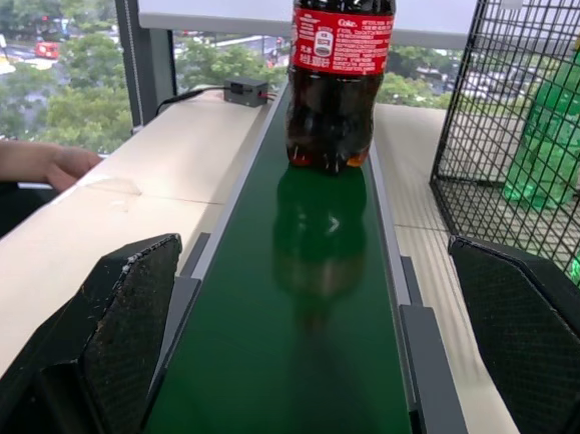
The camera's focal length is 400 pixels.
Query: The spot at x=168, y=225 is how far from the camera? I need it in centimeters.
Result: 31.3 cm
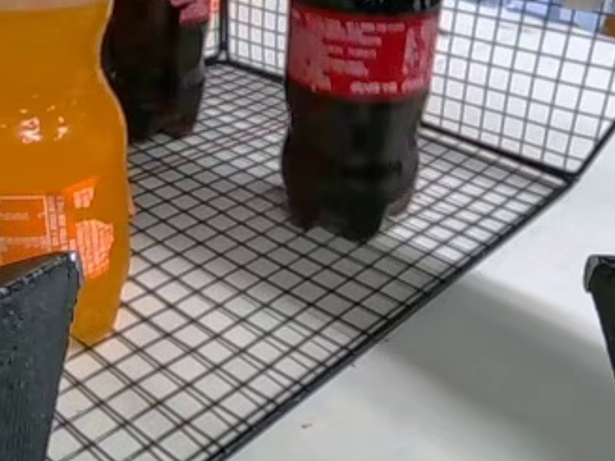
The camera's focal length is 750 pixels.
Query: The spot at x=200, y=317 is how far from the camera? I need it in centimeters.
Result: 27.0 cm
